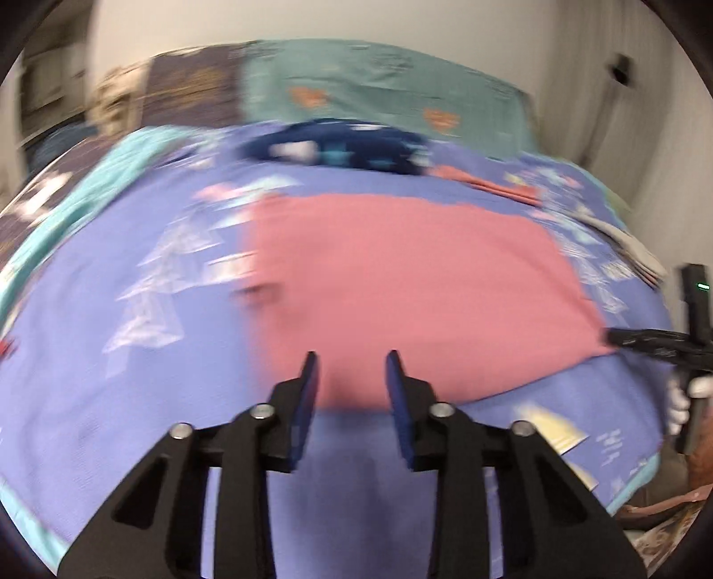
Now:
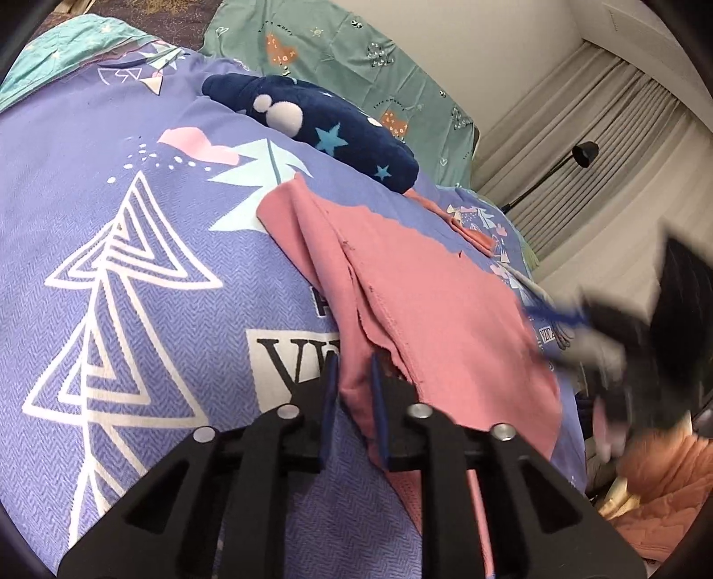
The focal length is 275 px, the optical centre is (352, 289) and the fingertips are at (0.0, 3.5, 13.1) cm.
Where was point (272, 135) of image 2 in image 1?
[284, 168]
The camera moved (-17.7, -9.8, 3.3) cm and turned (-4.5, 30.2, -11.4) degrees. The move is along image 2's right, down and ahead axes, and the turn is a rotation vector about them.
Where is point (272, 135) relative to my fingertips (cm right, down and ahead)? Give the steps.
Same point in image 1: (284, 168)
Lens distortion: large, but it has little effect on this depth
With the camera's turn undone = (284, 168) rotated by (4.5, -30.2, 11.4) degrees = (121, 63)
Disparity in x = 121 − 272 = -151 px
Pixels from centre = 121 − 352 = -231 px
Depth = (focal length × move right − pixels from centre × move ahead) / disparity = (275 × (-17.7) − (-231) × 3.3) / (-151) = (-4867.5 − (-762.3)) / (-151) = -4105.2 / (-151) = 27.2 cm
Right of the camera ≈ -9.3 cm
Down from the camera ≈ -17.8 cm
From the fingertips = (right, down, depth) − fingertips = (-9.3, -17.8, 27.2) − (0.0, 3.5, 13.1) = (-9.3, -21.3, 14.1) cm
If I closed now, would that point be between the fingertips? no
